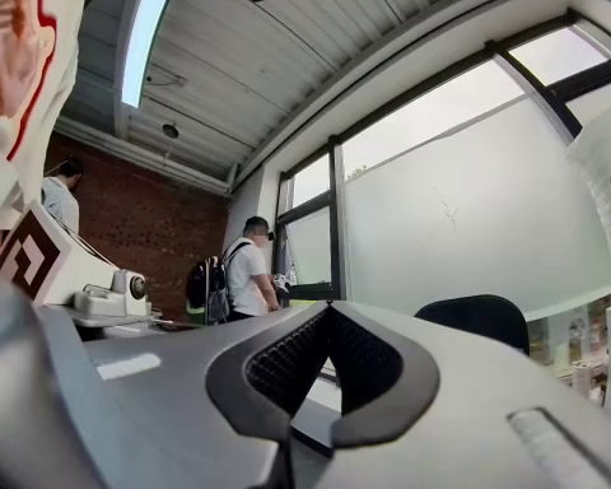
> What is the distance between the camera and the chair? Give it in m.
Around 0.5 m.
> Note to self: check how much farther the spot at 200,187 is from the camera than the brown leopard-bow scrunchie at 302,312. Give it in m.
I don't see a brown leopard-bow scrunchie.
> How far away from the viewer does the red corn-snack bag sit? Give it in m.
I can't spot any red corn-snack bag.
